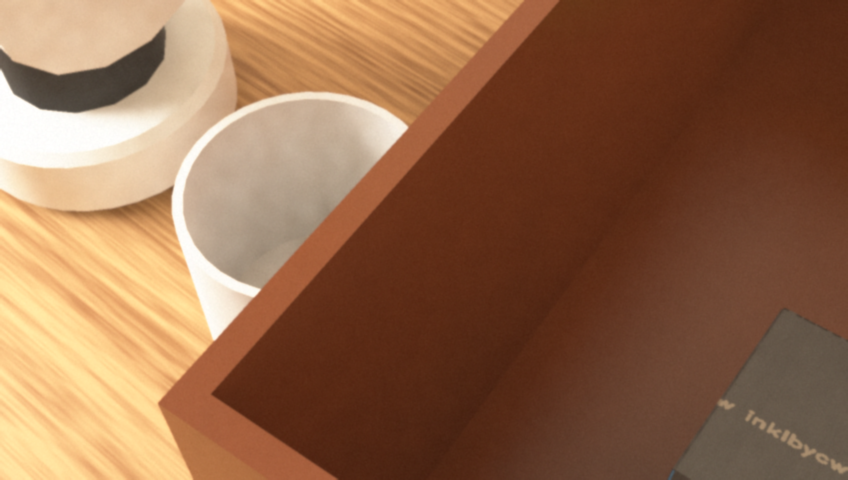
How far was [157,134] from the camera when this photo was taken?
0.426 m

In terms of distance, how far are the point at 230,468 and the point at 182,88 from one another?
253 mm

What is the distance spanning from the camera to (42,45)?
372 millimetres

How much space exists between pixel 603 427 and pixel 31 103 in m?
0.244

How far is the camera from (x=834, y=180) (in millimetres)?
445

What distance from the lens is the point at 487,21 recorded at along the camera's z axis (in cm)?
50.3

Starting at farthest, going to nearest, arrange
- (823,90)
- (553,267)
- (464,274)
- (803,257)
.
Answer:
1. (823,90)
2. (803,257)
3. (553,267)
4. (464,274)

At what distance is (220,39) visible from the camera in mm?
454

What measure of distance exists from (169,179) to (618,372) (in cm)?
18.8

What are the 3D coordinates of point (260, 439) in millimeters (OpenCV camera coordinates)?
(-29, 36, 205)

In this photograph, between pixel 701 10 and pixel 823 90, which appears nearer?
pixel 701 10

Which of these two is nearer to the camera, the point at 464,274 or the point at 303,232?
the point at 464,274

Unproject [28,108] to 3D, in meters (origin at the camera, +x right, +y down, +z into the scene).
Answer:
(-0.150, -0.050, 0.432)

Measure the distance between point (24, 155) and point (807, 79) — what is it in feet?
1.034

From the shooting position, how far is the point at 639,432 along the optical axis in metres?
0.386

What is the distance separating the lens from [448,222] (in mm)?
276

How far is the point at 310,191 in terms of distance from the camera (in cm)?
41.2

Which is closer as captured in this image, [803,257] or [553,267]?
[553,267]

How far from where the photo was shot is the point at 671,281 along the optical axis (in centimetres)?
42.0

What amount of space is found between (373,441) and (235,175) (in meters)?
0.120

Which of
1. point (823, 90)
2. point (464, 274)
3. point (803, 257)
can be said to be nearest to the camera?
point (464, 274)

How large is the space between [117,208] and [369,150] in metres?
0.121

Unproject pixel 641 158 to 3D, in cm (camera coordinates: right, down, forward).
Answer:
(8.0, -3.0, 42.1)
